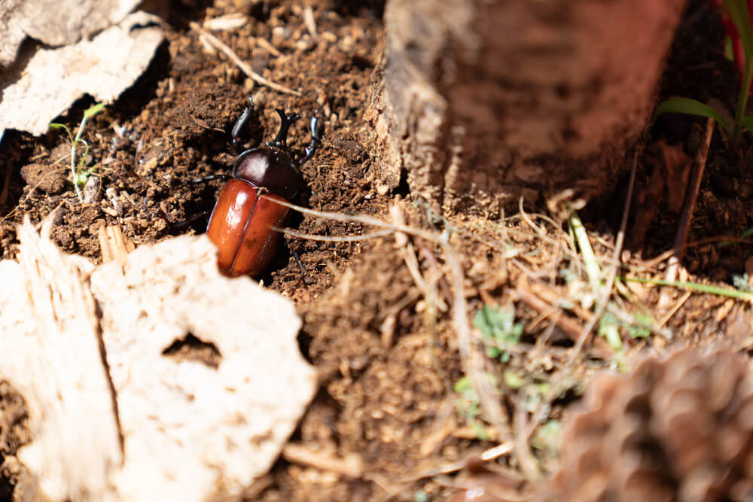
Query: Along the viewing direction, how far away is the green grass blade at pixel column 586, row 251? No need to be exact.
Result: In camera coordinates, the green grass blade at pixel column 586, row 251 has a depth of 14 cm.
